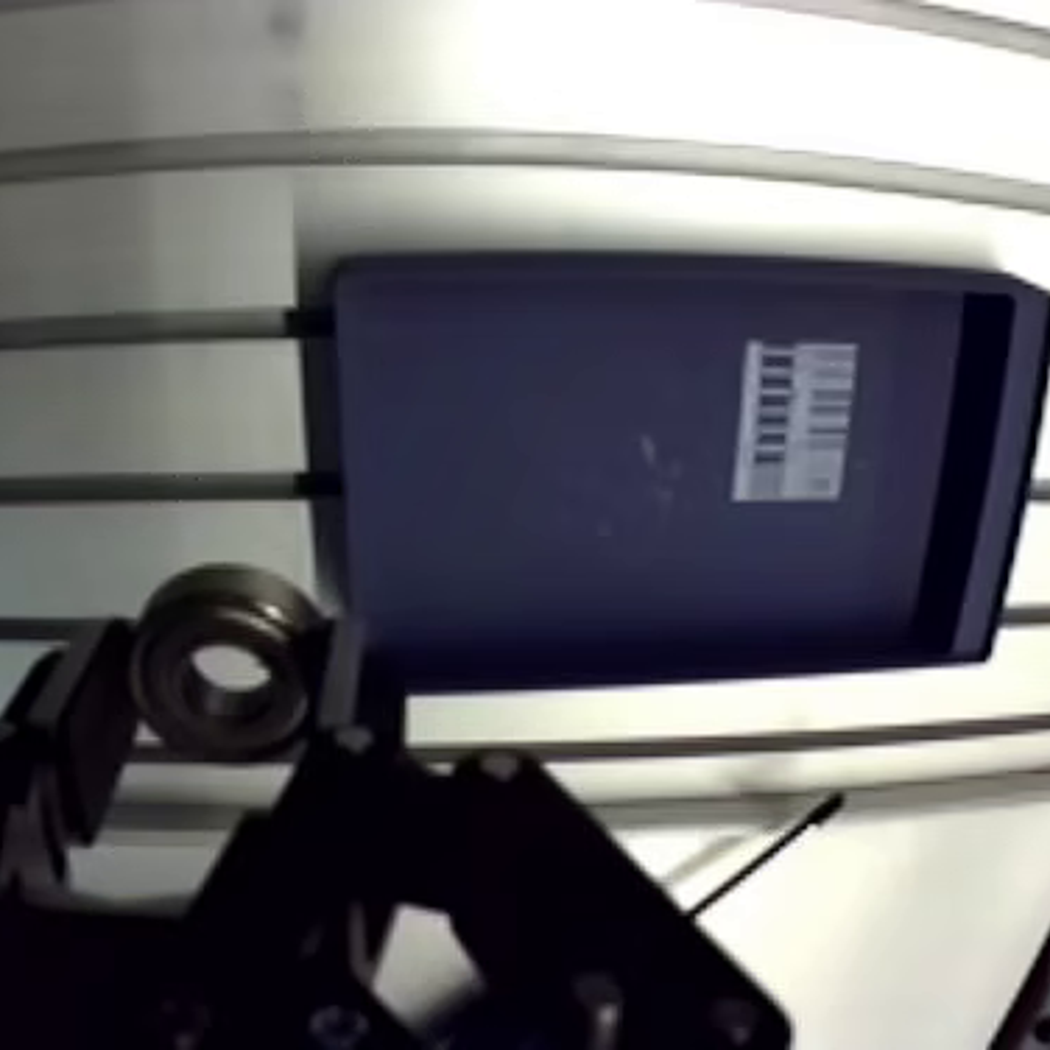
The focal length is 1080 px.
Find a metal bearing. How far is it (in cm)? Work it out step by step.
Location: (222, 607)
Endpoints: (211, 757), (236, 569)
Span in the image = sqrt((236 - 211)^2 + (757 - 569)^2) = 190 px
Actual span ≈ 3.2 cm
Depth = focal length * actual span / span in the image = 1080 * 3.2 / 190 = 18.2 cm
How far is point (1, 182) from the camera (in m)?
0.278
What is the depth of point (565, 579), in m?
0.328
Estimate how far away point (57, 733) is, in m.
0.138
